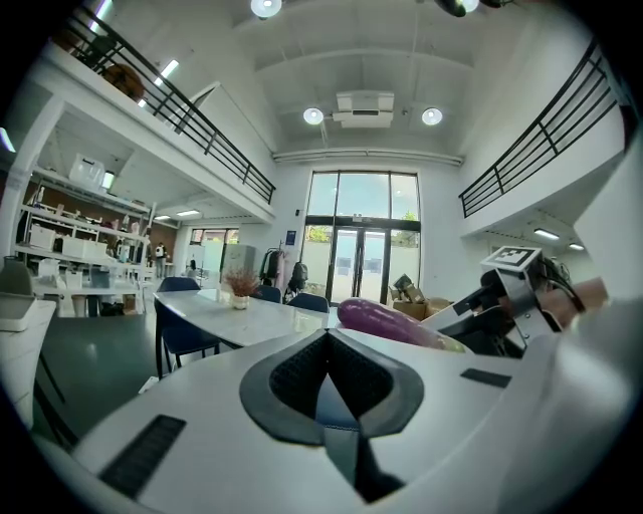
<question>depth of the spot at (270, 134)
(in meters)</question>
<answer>Seen from the camera, the spot at (270, 134) lies at a depth of 3.99 m.</answer>
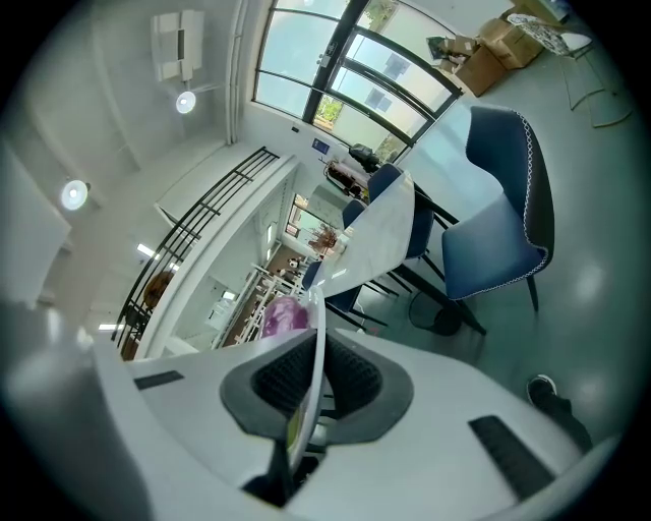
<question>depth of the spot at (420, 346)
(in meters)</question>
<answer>Seen from the camera, the spot at (420, 346) lies at a depth of 0.88 m.</answer>
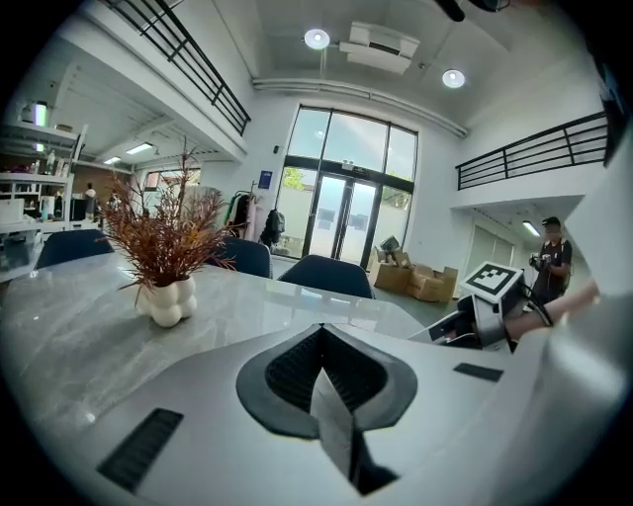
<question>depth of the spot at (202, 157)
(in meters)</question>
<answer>Seen from the camera, the spot at (202, 157) lies at a depth of 3.15 m.</answer>
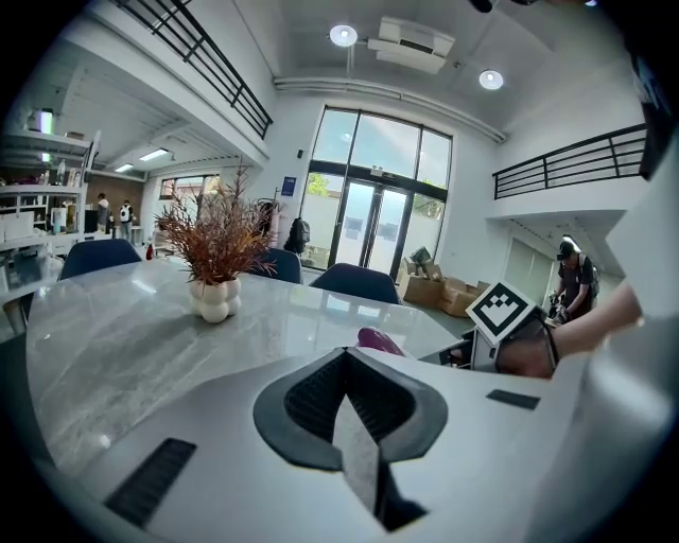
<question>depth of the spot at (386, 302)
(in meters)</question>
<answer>Seen from the camera, the spot at (386, 302) lies at a depth of 0.65 m.</answer>
